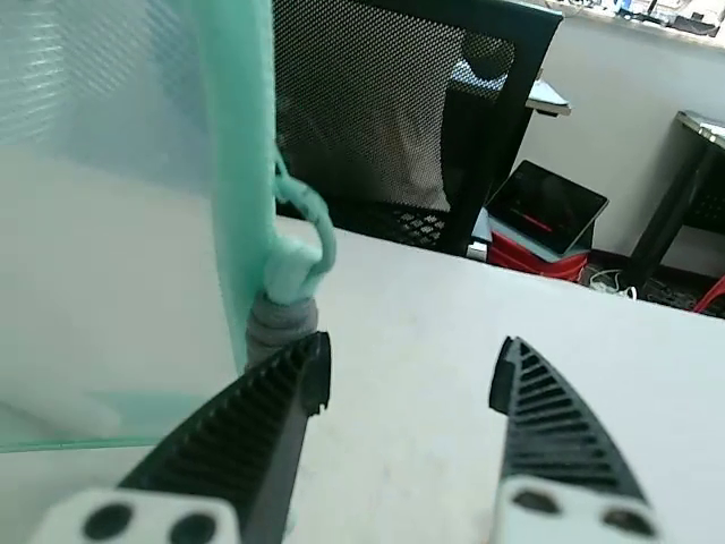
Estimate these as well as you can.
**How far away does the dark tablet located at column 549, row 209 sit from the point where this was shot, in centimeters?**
about 149.8cm

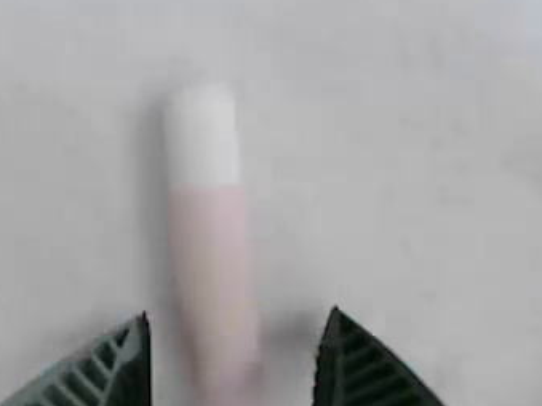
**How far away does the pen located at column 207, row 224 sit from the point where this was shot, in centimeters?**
about 13.4cm

